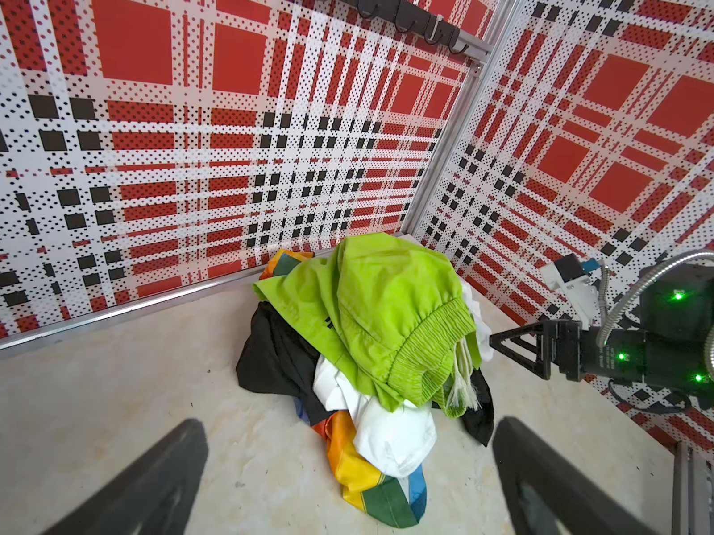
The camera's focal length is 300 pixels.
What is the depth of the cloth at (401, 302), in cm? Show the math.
True size ~ 22.1 cm
Edges: (339, 369), (444, 257)
Size in pixels = sqrt((444 - 339)**2 + (369 - 257)**2) = 154 px
Distance = focal length * true size / size in pixels = 300 * 22.1 / 154 = 43.1 cm
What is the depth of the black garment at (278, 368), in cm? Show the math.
True size ~ 14.9 cm
Edges: (248, 338), (328, 417)
Size in pixels = sqrt((328 - 248)**2 + (417 - 338)**2) = 112 px
Distance = focal length * true size / size in pixels = 300 * 14.9 / 112 = 39.9 cm
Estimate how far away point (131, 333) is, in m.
0.439
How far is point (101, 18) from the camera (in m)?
0.291
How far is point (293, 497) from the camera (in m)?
0.354
